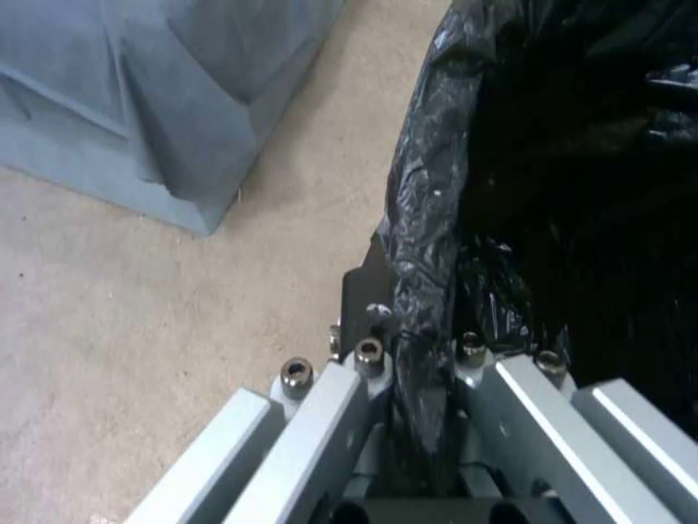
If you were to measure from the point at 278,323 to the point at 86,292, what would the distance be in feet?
1.095

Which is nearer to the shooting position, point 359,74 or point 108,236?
point 108,236

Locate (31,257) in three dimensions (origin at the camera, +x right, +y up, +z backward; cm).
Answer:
(-56.2, 1.7, -62.6)

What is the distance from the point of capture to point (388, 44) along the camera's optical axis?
2.605 feet

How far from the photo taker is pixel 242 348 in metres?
0.503

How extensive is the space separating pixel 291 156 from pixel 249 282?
0.703ft

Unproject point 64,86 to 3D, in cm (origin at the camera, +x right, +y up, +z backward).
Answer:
(-33.8, 16.3, -41.8)

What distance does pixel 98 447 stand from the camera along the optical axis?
461 millimetres

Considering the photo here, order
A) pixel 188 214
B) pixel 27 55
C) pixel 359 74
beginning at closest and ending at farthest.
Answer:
pixel 27 55, pixel 188 214, pixel 359 74

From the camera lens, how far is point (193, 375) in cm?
49.2

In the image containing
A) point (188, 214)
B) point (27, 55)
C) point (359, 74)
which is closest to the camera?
point (27, 55)

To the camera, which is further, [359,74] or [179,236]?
[359,74]

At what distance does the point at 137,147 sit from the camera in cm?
40.8

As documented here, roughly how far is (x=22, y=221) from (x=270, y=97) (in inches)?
20.16

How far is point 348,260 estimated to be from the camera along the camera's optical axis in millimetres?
552

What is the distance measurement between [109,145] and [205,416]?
0.325m

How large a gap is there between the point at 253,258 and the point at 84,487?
0.308 meters

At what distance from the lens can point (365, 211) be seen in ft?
1.933

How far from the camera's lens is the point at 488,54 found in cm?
11.5

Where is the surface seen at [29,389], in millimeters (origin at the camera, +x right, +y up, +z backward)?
(-460, -129, -509)

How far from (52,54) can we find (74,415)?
346 millimetres

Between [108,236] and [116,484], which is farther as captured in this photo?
[108,236]

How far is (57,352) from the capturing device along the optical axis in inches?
20.95
